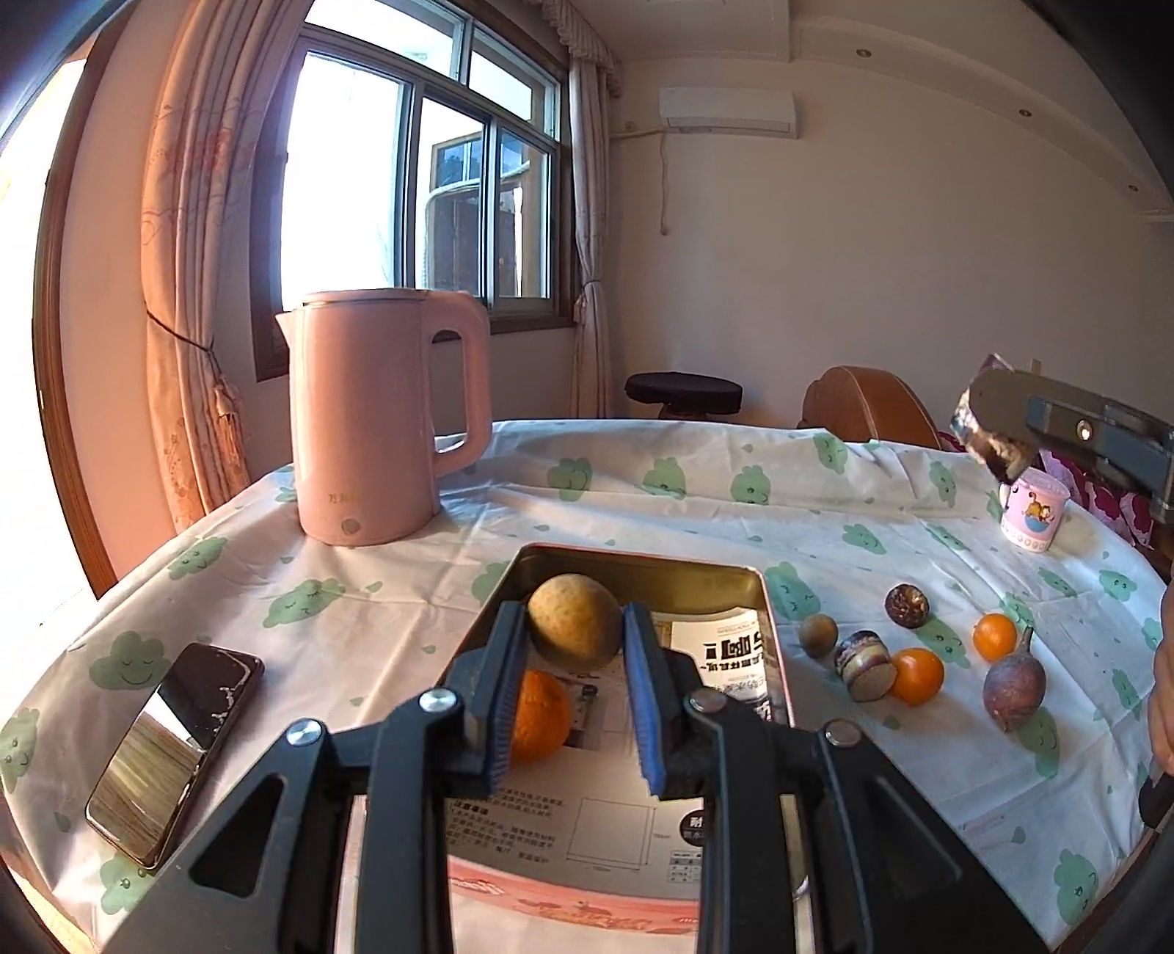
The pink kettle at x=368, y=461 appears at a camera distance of 340 millimetres.
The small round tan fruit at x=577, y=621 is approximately 23 millimetres in width.
